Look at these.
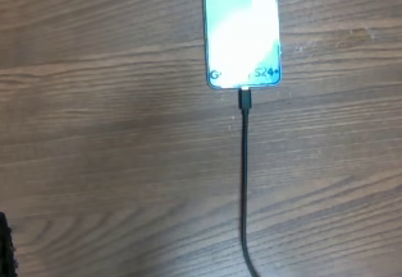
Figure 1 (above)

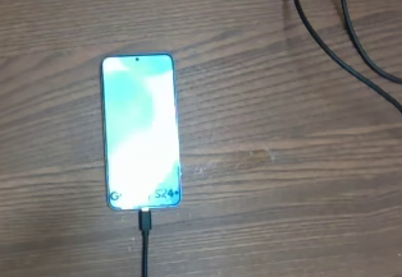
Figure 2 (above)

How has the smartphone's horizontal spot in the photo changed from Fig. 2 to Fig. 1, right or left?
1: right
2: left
1
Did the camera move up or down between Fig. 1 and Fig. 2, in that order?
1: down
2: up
2
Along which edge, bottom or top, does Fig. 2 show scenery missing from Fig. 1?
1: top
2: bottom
1
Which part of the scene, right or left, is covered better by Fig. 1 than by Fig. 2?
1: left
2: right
1
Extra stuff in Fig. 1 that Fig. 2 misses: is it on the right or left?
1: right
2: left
2
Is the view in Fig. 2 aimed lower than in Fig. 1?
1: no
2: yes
1
